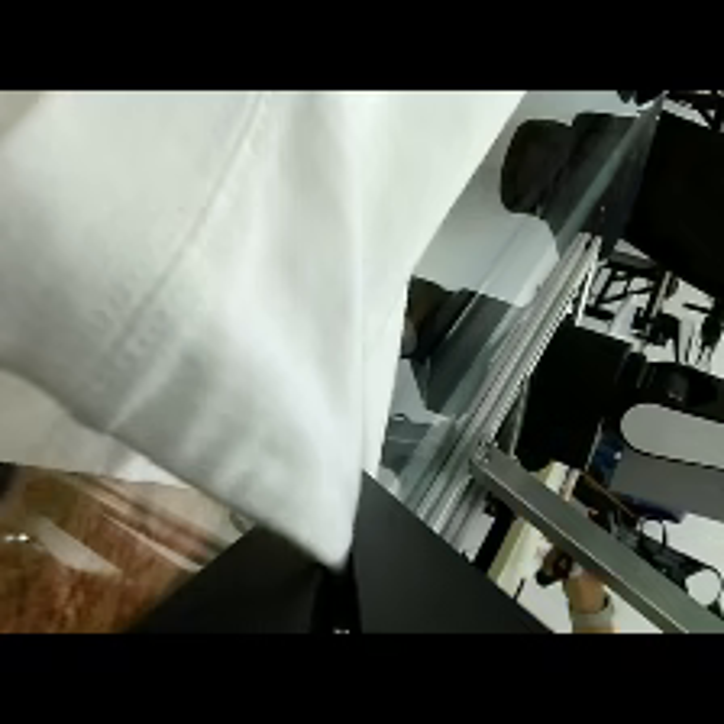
Which one is closer up, point [690, 159] or point [586, 121]? Answer in a sentence.
I'd say point [586, 121].

checking depth order, point [415, 476] or point [612, 134] nearer the camera? Answer in a sentence.
That's point [415, 476].

Depth of point [602, 340] from the viewer? Answer in a sentence.
Its depth is about 74.3cm.

How far is point [683, 198] from me, looking through this camera? Tell me briefly.
Roughly 178.6cm.

